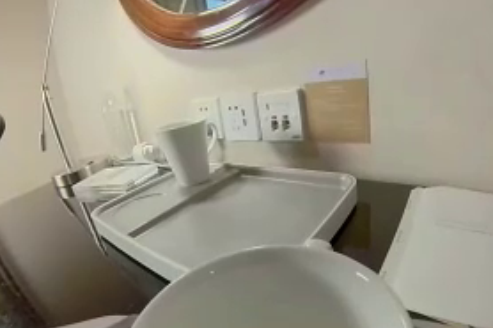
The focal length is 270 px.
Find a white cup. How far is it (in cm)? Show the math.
Position in the image: (185, 144)
Opposite edges: (165, 157), (210, 150)
Span in pixels = √((210 − 165)² + (157 − 150)²) = 46 px
Real span ≈ 7.0 cm
Depth = focal length × real span ÷ span in pixels = 270 × 7.0 ÷ 46 = 41.1 cm
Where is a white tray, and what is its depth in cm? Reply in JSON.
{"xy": [169, 226], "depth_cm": 31.7}
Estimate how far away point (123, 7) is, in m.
0.569
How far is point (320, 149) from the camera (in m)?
0.430
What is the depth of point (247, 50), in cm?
44.2
